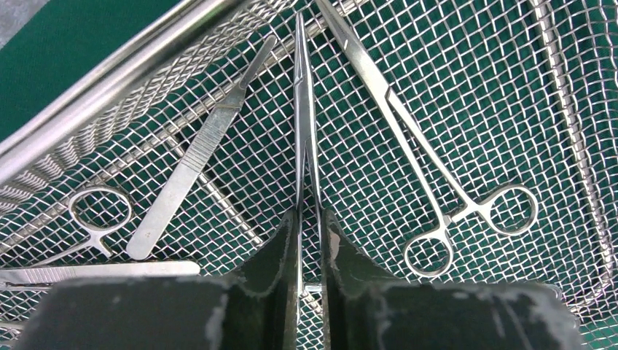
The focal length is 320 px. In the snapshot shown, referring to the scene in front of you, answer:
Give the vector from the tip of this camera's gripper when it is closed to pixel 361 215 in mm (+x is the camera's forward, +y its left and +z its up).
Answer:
(4, -25, -1)

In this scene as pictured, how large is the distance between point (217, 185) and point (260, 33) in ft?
0.225

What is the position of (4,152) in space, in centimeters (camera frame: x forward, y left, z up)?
(6.7, 6.7, 0.5)

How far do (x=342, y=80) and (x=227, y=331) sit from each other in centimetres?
10.6

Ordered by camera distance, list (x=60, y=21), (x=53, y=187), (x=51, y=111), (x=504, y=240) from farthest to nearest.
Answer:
(x=504, y=240) > (x=53, y=187) > (x=60, y=21) > (x=51, y=111)

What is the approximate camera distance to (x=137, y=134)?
0.440 ft

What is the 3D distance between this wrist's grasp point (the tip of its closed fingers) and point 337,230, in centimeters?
3.8

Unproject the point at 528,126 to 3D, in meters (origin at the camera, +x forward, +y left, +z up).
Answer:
(0.135, -0.093, 0.021)

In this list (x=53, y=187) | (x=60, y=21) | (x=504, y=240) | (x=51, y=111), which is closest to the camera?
(x=51, y=111)

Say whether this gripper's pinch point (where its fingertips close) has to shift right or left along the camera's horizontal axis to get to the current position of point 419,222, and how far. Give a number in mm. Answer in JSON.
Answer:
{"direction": "right", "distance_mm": 54}

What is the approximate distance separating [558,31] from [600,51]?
2.0 centimetres

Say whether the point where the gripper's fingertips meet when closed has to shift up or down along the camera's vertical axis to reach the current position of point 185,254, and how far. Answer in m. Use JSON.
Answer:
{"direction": "down", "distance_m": 0.022}

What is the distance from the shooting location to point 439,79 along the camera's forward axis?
0.126 meters

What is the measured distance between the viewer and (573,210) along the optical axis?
6.09 inches

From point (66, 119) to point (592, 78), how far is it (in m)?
0.179

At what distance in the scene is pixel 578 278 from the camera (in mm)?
173

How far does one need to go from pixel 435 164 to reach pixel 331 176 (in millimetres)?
46

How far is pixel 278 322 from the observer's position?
0.066m

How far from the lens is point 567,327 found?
0.030 m

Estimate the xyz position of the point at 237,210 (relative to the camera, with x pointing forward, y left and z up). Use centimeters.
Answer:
(15.1, 3.7, -1.6)

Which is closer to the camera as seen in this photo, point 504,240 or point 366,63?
point 366,63

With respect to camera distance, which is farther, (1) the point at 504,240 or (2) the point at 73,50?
(1) the point at 504,240

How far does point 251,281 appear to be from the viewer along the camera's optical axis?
6.9cm

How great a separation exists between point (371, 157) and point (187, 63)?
0.082m

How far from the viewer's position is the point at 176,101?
0.423 feet

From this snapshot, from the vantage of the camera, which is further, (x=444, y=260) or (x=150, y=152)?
(x=444, y=260)

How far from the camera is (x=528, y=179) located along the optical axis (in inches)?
5.75
